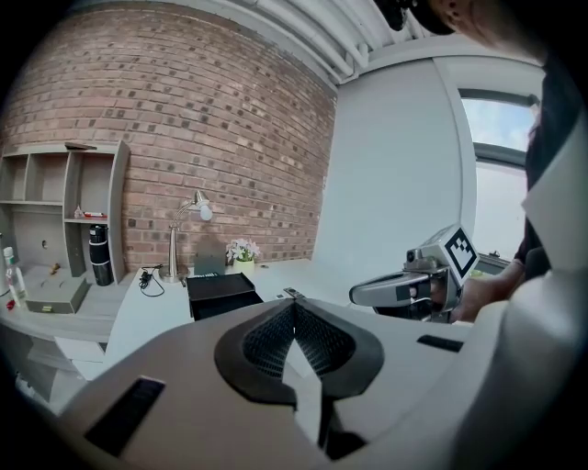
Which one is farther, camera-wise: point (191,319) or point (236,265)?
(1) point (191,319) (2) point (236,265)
2
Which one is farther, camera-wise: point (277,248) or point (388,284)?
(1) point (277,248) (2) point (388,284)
1
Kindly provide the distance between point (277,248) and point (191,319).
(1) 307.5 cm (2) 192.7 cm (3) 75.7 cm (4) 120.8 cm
3
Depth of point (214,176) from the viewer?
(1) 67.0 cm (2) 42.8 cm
1
